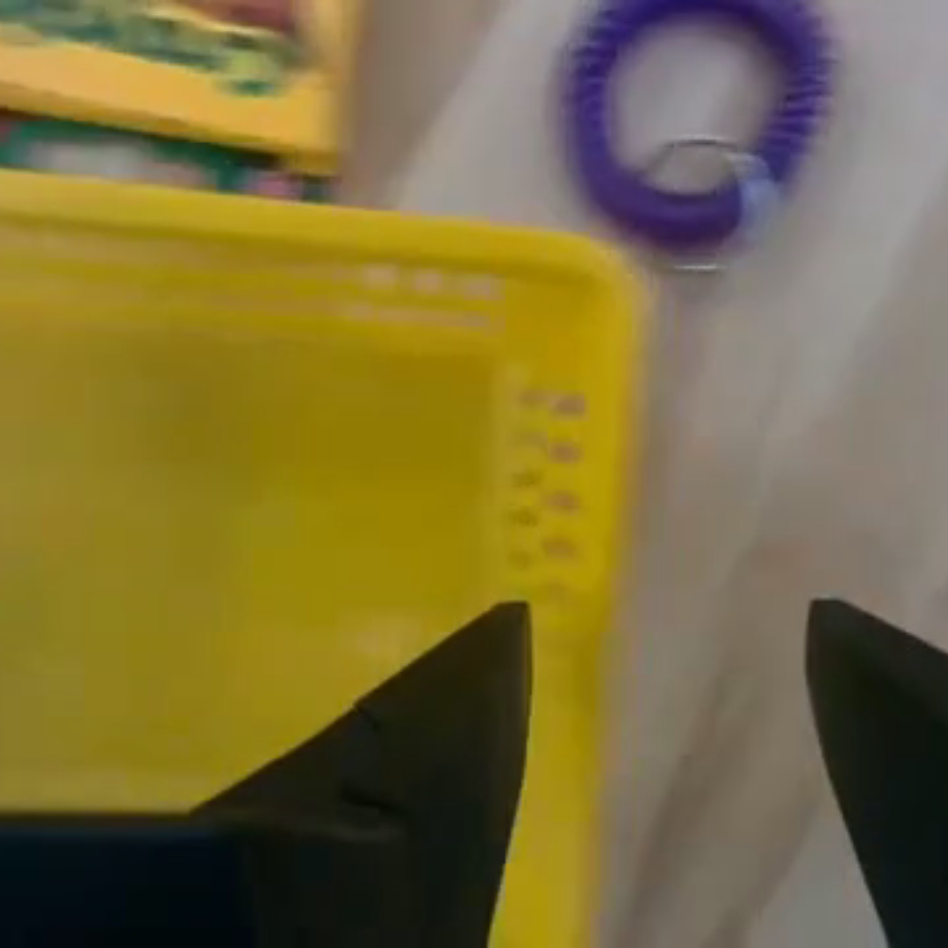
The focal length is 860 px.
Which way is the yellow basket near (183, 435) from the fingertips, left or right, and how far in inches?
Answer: Left: 3.4in.
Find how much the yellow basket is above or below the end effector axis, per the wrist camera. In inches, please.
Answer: Up: 0.4in.
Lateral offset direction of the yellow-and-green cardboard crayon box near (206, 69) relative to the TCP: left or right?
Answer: Left.
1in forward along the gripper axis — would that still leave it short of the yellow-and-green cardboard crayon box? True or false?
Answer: True.
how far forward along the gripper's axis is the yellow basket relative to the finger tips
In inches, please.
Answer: 2.0in.
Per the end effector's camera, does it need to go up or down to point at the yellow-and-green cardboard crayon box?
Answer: Up.
